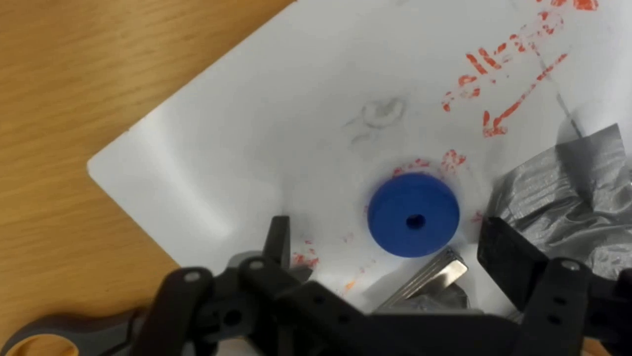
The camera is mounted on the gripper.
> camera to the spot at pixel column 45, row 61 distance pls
~5.8in
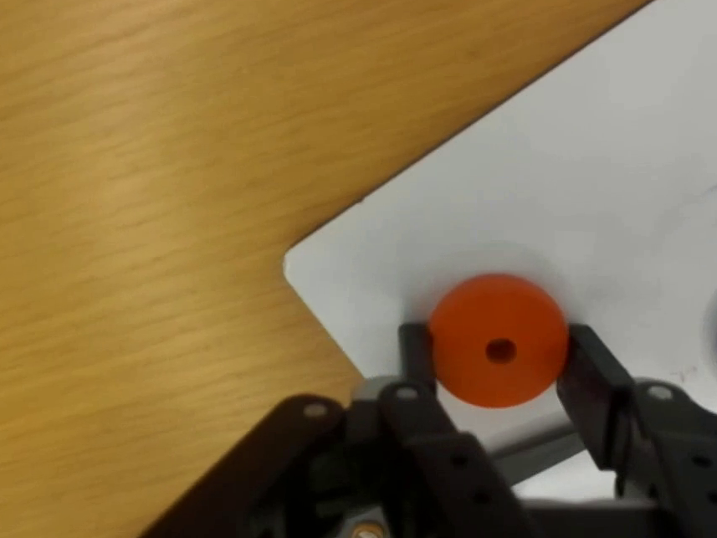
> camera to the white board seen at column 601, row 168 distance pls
~6.2in
